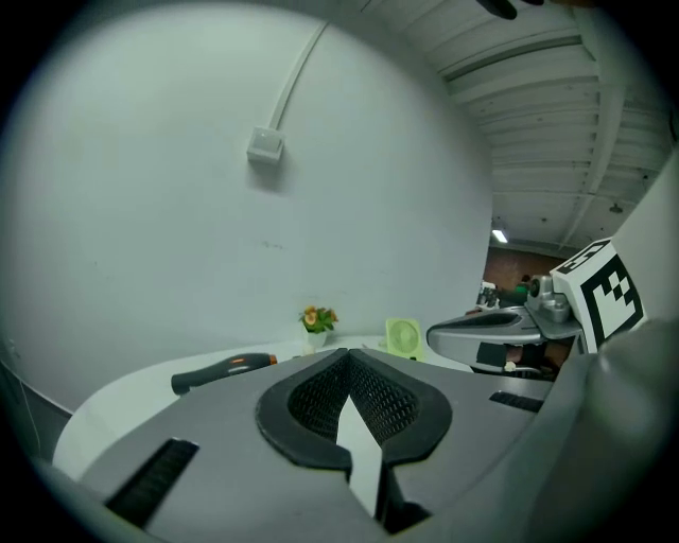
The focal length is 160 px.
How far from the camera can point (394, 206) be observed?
589 millimetres

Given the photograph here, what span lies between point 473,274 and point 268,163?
1.618m

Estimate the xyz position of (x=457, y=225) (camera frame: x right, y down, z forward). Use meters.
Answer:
(0.731, -0.301, 0.873)

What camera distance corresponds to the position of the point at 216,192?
31.2 centimetres

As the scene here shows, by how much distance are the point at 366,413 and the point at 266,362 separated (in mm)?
294

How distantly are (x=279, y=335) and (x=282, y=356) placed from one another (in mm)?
75

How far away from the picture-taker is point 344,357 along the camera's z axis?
3.82 inches

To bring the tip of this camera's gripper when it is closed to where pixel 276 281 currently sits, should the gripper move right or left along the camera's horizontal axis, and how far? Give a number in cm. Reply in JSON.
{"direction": "left", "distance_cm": 20.0}

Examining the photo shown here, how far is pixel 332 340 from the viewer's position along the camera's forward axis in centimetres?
56.2

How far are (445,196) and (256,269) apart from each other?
96.7 centimetres

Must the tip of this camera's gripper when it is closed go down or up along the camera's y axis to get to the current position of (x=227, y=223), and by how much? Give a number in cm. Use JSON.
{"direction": "up", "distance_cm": 17.8}

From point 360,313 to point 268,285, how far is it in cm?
35.8

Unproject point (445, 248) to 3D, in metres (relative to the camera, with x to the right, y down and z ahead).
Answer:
(0.594, -0.139, 0.838)

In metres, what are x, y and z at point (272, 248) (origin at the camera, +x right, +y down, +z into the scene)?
(-0.194, -0.065, 0.415)

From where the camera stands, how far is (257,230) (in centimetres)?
38.5

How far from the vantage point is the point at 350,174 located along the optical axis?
0.475 metres

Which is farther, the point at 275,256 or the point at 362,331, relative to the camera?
the point at 362,331

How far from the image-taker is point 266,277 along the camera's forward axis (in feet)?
1.391

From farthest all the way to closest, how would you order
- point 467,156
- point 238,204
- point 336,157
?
1. point 467,156
2. point 336,157
3. point 238,204

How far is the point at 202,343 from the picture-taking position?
14.03 inches

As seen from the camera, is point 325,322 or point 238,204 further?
point 325,322

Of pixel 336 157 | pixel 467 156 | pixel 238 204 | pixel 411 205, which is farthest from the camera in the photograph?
pixel 467 156

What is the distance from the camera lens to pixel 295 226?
1.422ft

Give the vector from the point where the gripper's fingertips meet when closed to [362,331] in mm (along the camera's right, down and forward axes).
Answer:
(73, 195, 538)

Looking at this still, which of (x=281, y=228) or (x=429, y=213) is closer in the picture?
(x=281, y=228)

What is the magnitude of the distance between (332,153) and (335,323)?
1.904 ft

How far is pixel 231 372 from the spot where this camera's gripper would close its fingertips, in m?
0.307
